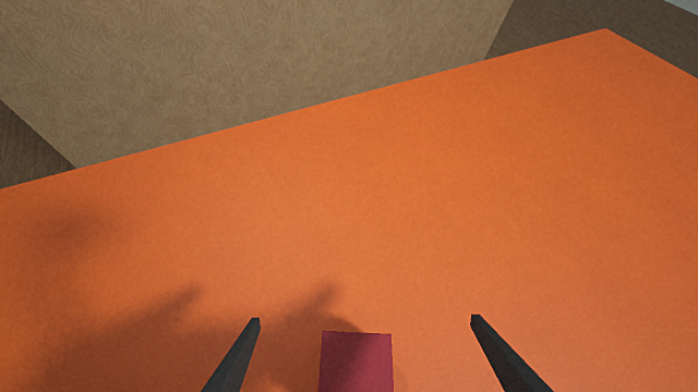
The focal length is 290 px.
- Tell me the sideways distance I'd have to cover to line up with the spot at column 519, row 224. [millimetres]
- 168 millimetres to the right
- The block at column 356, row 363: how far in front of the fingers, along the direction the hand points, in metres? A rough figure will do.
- around 0.02 metres
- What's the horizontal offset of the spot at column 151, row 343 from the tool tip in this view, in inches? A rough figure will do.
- 6 inches to the left
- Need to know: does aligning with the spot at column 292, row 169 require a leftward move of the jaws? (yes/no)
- yes
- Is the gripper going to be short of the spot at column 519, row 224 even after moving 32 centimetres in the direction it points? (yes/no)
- no
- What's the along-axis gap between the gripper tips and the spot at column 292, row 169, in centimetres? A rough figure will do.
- around 18 centimetres
